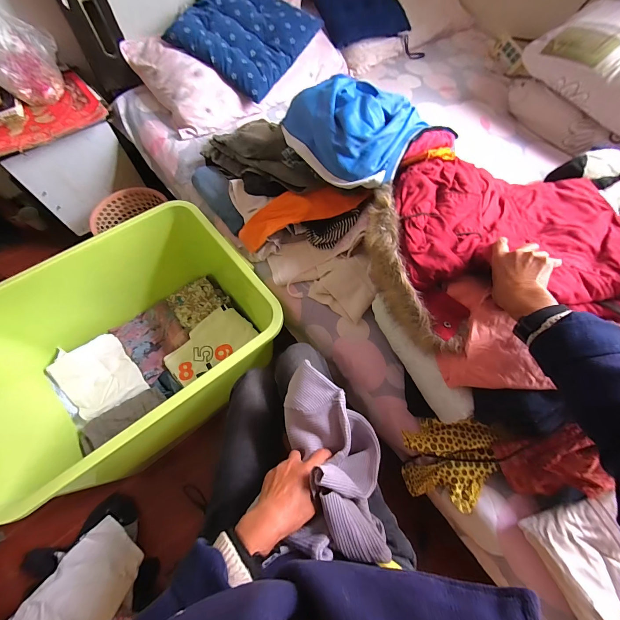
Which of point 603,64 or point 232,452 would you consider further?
point 603,64

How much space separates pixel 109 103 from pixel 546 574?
152.9 centimetres

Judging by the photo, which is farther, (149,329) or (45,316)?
(149,329)

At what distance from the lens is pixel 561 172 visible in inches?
31.44

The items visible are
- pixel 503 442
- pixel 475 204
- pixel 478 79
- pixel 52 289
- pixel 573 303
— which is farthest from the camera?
pixel 478 79

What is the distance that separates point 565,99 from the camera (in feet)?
2.804

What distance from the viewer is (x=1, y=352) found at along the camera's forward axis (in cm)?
70.3

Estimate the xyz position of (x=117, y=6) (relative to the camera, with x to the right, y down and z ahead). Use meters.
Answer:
(-0.544, -0.859, 0.841)

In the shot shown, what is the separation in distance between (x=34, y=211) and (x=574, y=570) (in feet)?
5.770

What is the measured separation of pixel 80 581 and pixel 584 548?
973 mm

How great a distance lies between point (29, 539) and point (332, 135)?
125.0cm

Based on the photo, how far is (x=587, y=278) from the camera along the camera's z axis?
1.482 feet

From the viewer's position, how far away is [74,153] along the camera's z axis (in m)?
0.924

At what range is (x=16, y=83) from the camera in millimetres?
825

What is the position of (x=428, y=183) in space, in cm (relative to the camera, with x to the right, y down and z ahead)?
(21.7, -23.3, 54.7)

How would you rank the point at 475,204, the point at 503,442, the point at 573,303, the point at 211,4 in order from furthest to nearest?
the point at 211,4
the point at 475,204
the point at 503,442
the point at 573,303

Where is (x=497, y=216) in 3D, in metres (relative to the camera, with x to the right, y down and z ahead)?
(0.371, -0.186, 0.589)

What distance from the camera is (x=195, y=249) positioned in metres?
0.947

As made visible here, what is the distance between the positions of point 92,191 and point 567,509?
1.476 m

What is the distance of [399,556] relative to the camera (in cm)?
44.4

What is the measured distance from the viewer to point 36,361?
31.05 inches

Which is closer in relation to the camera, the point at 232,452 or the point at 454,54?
the point at 232,452

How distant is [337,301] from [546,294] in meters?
0.380
